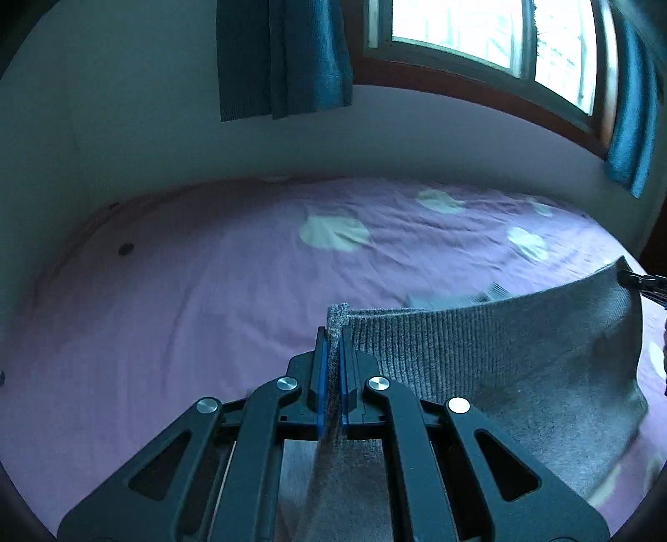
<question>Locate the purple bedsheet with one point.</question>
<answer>(187, 312)</answer>
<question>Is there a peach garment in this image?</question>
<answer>no</answer>
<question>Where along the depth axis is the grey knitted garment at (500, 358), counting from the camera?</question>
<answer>0.134 m</answer>
